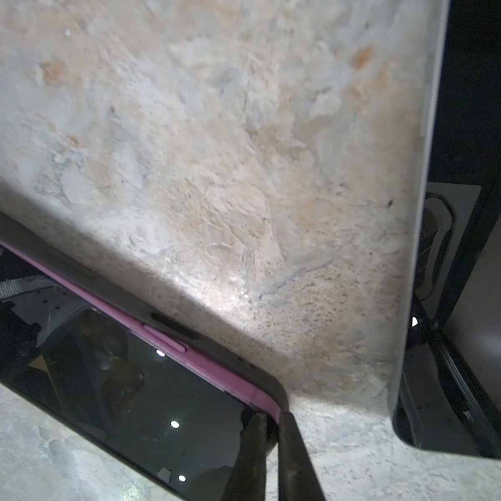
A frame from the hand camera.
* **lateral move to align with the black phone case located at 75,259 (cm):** 7 left
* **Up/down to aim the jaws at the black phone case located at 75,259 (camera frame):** up
